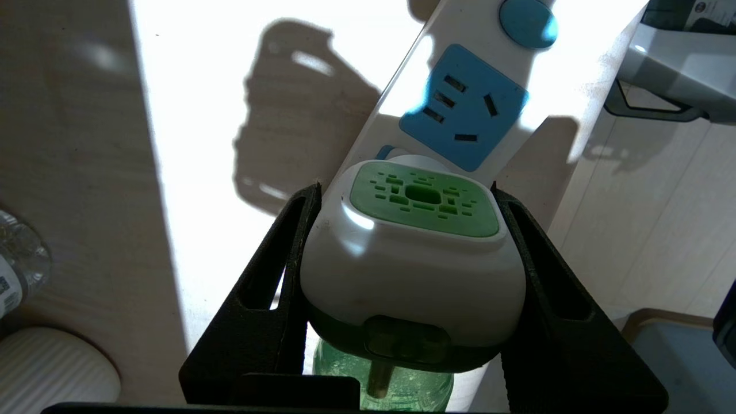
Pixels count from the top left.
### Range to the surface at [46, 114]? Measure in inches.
7.5 in

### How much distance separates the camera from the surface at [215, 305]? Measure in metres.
0.239 m

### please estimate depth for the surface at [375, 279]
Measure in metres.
0.078 m

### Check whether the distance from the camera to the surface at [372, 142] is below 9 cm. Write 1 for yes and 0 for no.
0

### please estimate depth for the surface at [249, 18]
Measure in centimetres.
15.2 cm

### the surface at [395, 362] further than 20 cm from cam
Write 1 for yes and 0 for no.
0

